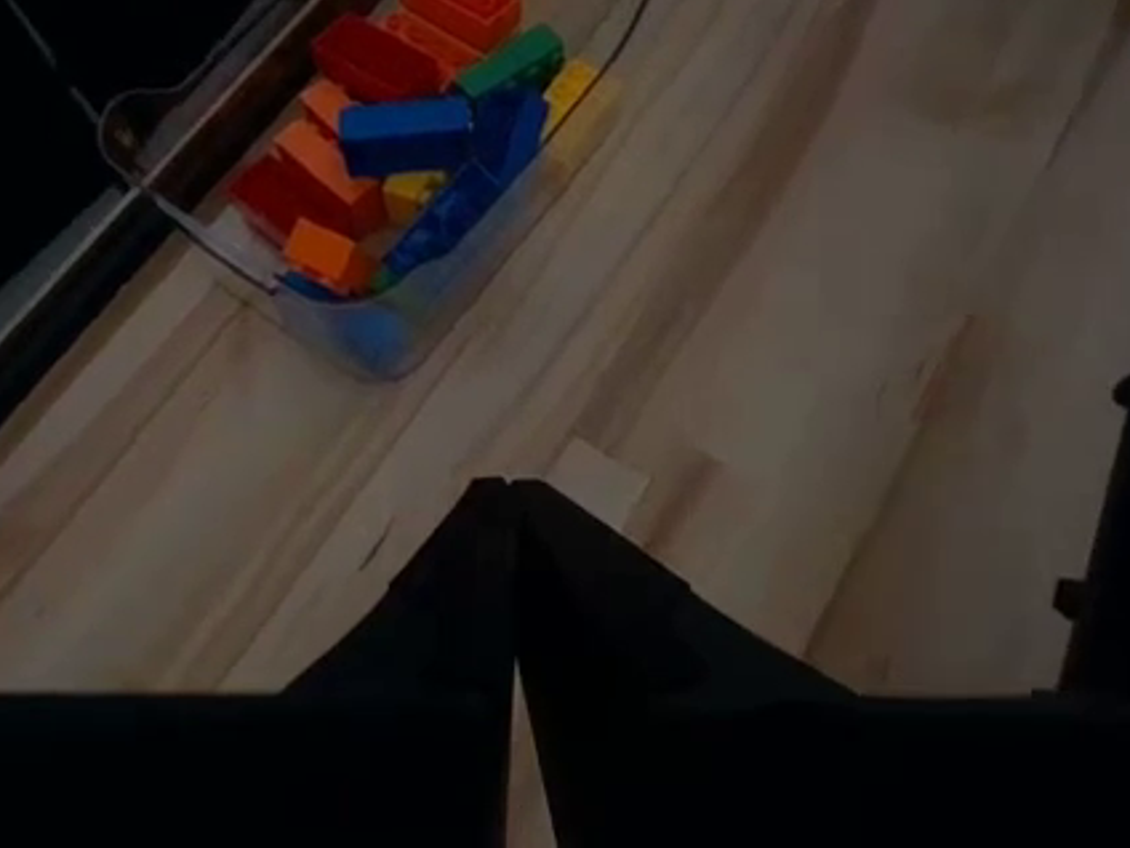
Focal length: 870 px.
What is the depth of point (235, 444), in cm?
44.6
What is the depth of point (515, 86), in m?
0.474
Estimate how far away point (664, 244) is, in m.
0.477
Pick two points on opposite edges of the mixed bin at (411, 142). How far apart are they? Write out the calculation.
Actual size ≈ 16.8 cm
Opposite edges: (338, 18), (556, 198)
Size in pixels = √((556 − 338)² + (198 − 18)²) = 283 px
